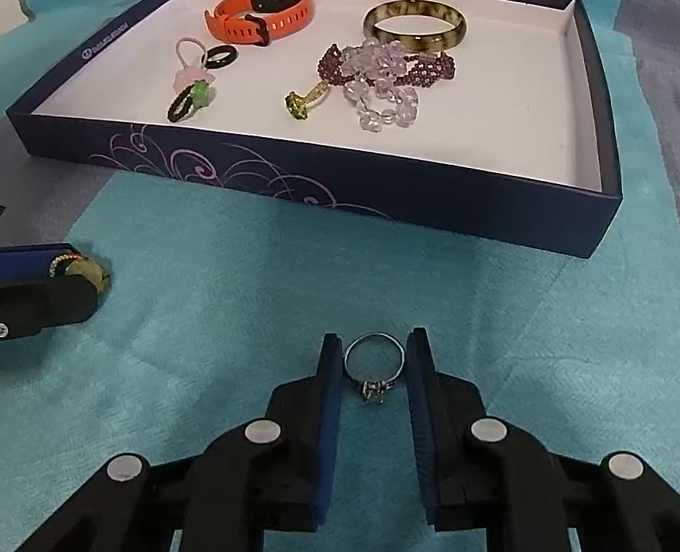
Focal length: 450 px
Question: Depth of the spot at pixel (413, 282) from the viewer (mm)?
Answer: It's 144 mm away.

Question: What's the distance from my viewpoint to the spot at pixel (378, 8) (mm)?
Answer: Maybe 241 mm.

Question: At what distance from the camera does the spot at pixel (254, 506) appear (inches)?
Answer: Roughly 2.7 in from the viewpoint.

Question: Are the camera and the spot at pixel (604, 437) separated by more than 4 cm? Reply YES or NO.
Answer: YES

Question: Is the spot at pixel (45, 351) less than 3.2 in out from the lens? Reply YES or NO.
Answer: NO

